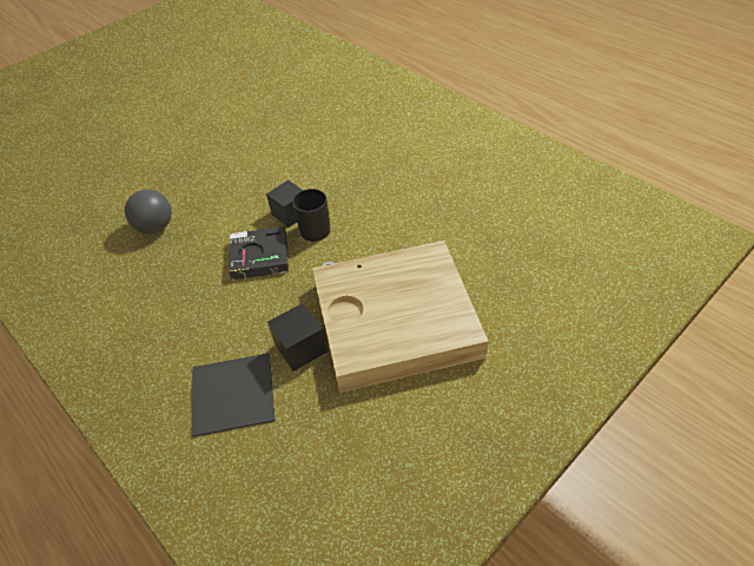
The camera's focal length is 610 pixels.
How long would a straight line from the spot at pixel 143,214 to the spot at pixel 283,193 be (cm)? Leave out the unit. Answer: 20.4
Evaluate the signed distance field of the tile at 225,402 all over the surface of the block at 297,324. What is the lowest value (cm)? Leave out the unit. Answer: 1.2
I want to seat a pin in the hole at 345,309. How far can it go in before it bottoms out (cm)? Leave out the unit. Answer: 0.8
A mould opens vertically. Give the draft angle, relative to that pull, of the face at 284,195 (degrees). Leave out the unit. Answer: 90
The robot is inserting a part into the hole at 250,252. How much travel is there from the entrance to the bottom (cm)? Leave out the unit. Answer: 0.4
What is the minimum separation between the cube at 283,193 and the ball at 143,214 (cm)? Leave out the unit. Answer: 14.6
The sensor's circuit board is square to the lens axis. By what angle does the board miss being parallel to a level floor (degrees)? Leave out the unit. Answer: 41
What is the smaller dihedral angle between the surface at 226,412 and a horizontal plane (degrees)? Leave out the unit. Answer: 0
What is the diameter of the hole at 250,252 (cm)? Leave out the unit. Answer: 3.7
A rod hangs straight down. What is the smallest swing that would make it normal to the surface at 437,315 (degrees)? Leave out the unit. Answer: 0
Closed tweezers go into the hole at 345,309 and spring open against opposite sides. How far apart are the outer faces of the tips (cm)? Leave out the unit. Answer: 4.5
